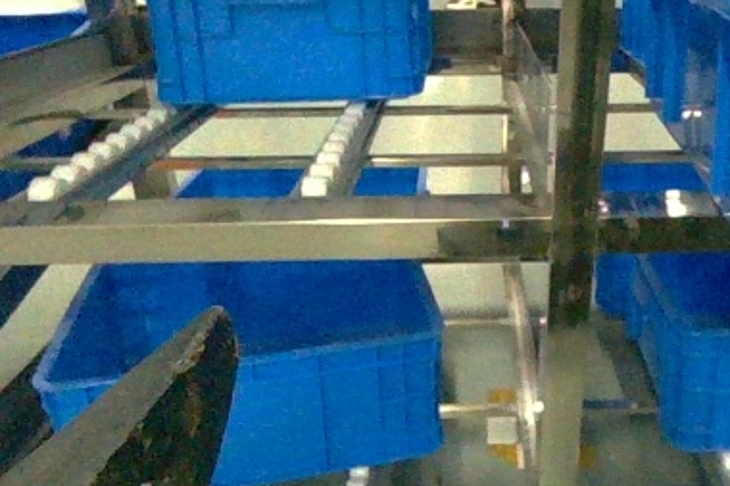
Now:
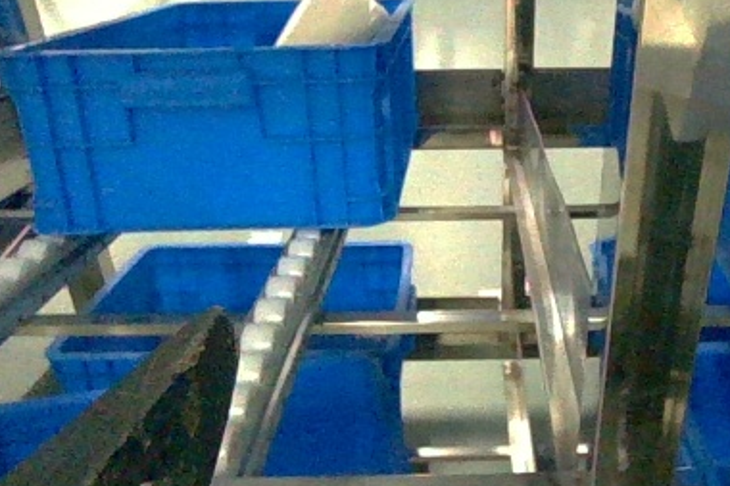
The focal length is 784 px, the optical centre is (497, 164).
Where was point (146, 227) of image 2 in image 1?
[238, 100]
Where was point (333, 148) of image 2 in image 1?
[376, 38]
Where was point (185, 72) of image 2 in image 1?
out of view
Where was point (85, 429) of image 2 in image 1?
on the gripper
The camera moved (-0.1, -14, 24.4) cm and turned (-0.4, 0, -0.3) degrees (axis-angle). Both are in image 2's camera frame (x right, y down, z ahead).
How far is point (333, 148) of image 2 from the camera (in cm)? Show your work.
Match in image 1: (376, 38)
Lens distortion: small
With the camera's turn undone = (376, 38) rotated by (0.4, 0, 0.3) degrees = (377, 32)
Disparity in y = 32 - 148 = -116 px
Pixels from centre = 32 - 164 = -132 px
Depth = (focal length · move down - pixels from centre · move ahead) / disparity = (784 · (-14) - (-132) · 24.4) / (-116) = (-10976 - (-3220.8)) / (-116) = -7755.2 / (-116) = 66.9 cm
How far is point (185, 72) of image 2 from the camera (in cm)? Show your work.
Match in image 1: out of view, so can't triangulate
Depth ≈ 62.1 cm
